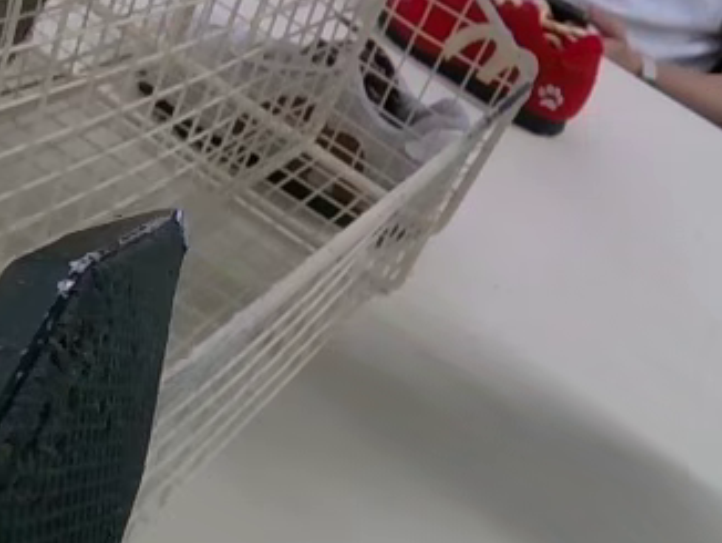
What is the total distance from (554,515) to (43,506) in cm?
27.7

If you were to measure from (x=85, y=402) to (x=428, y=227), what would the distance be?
0.904ft

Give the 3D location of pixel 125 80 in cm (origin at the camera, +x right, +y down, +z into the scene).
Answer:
(-10.6, -8.6, 39.4)

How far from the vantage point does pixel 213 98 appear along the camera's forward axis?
378 millimetres

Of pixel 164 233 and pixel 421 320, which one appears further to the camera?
pixel 421 320

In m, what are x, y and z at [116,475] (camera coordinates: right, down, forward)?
(-0.022, 0.018, 0.083)

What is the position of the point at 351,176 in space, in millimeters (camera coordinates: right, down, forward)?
(-4, -41, 368)

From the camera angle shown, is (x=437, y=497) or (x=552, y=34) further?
(x=552, y=34)

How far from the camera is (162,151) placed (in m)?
0.373

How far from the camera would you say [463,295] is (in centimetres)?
40.0

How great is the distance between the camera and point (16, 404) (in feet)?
0.210

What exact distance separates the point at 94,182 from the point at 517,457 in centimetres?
19.5

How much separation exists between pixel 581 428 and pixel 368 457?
0.104m

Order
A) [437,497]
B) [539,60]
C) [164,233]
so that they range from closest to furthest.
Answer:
[164,233]
[437,497]
[539,60]

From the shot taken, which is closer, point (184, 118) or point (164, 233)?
point (164, 233)

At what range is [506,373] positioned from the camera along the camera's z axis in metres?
0.370

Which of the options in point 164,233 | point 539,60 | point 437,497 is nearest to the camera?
point 164,233

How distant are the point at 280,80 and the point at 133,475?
0.303 m

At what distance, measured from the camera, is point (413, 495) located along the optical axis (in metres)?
0.301

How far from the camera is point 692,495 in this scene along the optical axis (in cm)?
36.0

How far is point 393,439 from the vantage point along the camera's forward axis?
12.43 inches

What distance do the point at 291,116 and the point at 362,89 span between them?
0.033m

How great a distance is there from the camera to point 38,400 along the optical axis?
6.7cm
